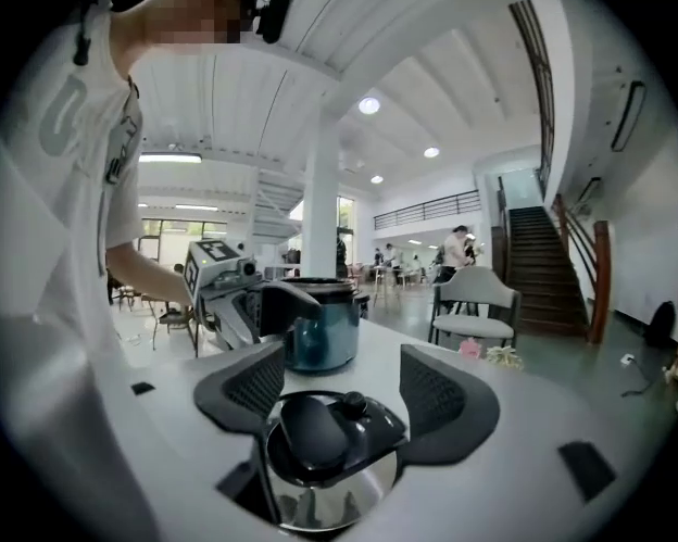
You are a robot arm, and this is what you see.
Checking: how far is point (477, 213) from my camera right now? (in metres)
4.366
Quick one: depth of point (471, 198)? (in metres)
4.495
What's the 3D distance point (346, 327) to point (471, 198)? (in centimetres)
672.5
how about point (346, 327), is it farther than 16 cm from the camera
Yes.
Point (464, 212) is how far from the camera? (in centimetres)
474.3
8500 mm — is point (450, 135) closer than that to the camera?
Yes.
